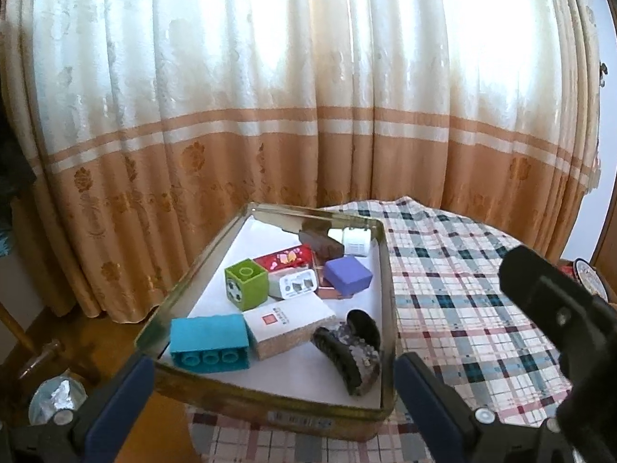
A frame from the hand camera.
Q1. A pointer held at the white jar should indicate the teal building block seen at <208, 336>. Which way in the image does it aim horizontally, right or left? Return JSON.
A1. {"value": "left"}

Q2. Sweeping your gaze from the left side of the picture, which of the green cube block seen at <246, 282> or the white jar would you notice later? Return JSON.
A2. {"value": "the white jar"}

